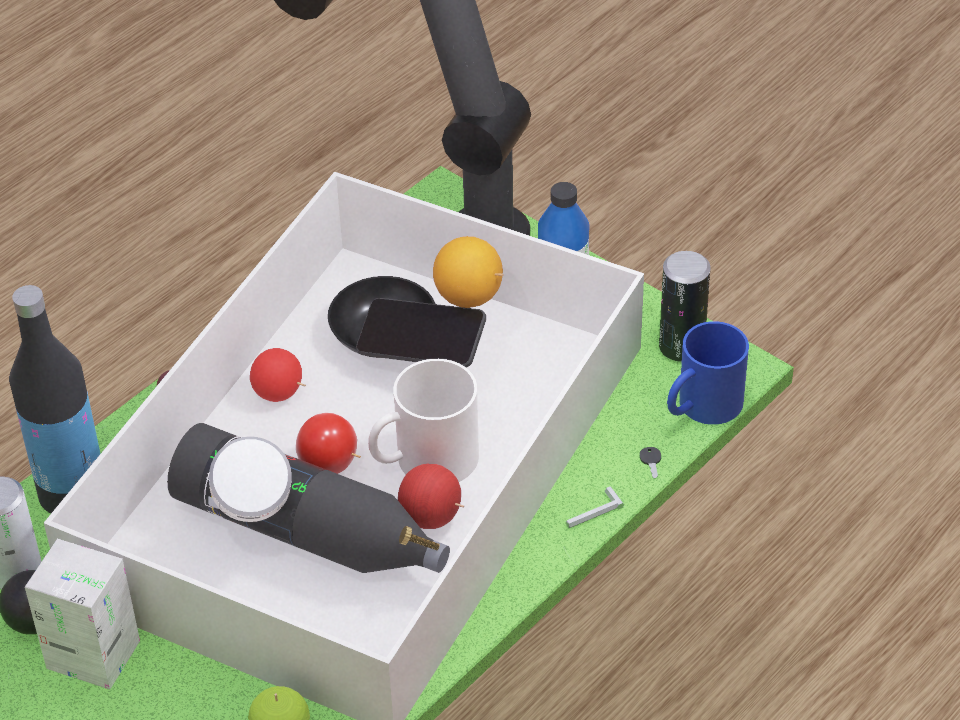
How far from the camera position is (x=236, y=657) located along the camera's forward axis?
7.469ft

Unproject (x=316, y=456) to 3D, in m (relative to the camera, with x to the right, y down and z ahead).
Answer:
(-0.177, 0.104, 2.423)

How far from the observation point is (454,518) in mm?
2423

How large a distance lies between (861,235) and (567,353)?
121.0 cm

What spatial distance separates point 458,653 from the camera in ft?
7.550

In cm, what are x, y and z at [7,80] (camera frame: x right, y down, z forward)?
(-84.2, -49.8, 399.1)

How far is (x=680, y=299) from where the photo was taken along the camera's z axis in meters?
2.506

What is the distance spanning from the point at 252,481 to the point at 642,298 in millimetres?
517

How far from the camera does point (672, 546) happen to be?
3219 mm

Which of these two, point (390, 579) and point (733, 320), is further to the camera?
point (733, 320)

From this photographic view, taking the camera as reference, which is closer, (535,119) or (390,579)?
(390,579)

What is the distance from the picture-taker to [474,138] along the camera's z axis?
100.26 inches

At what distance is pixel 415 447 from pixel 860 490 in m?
1.076

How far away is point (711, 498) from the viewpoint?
3.280m

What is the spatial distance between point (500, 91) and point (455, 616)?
0.625m

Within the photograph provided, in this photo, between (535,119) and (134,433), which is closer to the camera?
(134,433)

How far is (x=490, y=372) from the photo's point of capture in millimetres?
2574
